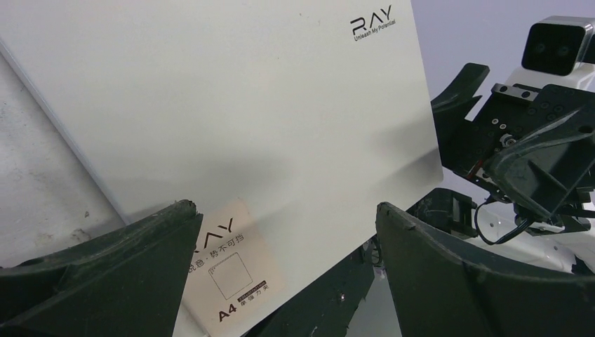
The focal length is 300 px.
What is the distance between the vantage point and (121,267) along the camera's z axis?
8.4 cm

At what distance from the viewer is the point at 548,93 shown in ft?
0.821

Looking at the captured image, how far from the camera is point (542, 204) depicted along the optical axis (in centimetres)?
21.2

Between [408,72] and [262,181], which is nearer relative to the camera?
[262,181]

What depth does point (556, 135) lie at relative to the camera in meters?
0.206

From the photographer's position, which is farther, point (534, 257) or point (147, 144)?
point (534, 257)

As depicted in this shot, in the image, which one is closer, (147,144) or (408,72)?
(147,144)

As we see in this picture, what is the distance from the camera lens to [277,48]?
0.561ft

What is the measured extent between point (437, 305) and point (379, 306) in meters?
0.512

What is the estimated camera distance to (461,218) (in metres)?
0.447

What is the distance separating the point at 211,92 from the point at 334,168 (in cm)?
9.5

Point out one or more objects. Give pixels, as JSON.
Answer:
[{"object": "pale label", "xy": [229, 270]}]

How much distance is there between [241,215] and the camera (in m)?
0.185

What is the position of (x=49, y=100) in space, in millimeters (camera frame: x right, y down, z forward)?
(-113, -33, 138)

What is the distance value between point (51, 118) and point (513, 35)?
755 millimetres

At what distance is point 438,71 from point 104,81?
70.3cm

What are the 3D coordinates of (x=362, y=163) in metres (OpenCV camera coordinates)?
(0.049, -0.006, 0.223)

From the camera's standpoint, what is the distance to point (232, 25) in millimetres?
161
